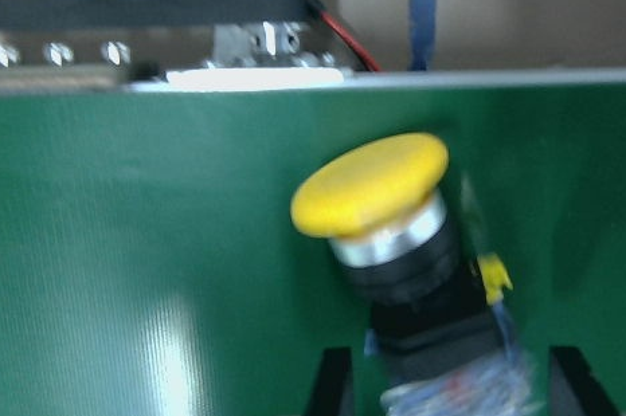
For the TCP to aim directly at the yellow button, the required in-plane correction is 2 cm left and 5 cm up.
